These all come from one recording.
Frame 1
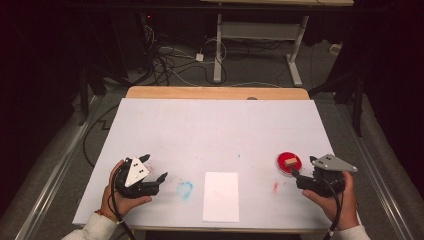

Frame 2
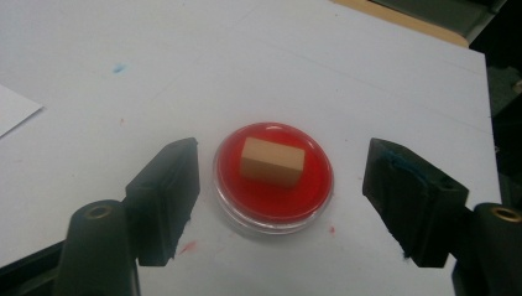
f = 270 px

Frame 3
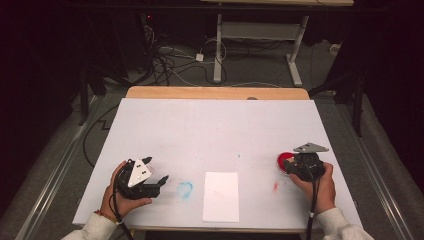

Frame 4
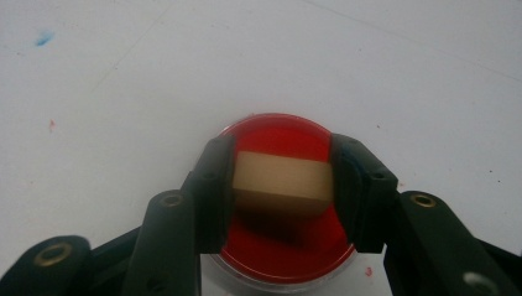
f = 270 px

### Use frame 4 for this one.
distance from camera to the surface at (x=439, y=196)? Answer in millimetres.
approx. 142 millimeters

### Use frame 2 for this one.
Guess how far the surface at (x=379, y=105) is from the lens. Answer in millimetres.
approx. 254 millimeters

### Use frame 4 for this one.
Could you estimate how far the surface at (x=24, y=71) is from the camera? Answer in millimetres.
approx. 145 millimeters

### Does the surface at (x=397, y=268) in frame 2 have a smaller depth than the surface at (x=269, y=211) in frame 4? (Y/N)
N

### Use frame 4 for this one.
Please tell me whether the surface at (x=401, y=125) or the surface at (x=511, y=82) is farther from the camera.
the surface at (x=511, y=82)

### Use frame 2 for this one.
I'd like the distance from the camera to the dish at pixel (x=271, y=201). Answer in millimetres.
approx. 160 millimeters

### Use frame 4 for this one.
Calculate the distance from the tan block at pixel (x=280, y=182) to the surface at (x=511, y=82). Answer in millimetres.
approx. 208 millimeters

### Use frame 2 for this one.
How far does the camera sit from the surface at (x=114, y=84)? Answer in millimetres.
approx. 218 millimeters

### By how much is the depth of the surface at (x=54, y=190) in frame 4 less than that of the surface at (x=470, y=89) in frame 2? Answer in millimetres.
174 millimeters

